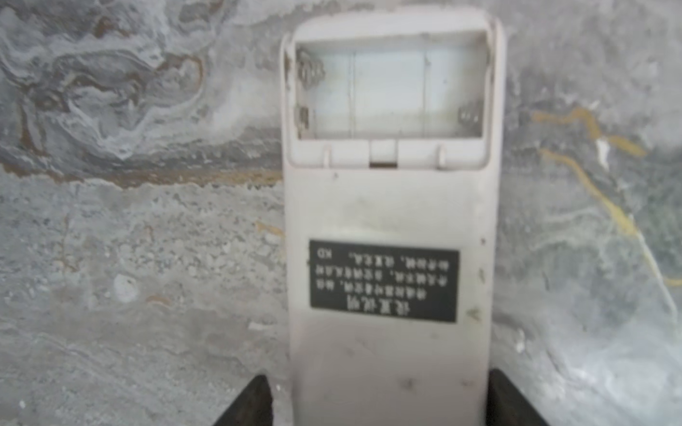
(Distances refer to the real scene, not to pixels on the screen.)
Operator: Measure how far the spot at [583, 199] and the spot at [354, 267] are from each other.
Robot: approximately 6.3 cm
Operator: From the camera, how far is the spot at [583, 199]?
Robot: approximately 7.9 cm
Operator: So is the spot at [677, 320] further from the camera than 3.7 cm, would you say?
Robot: yes
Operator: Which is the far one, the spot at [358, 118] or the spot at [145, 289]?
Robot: the spot at [145, 289]
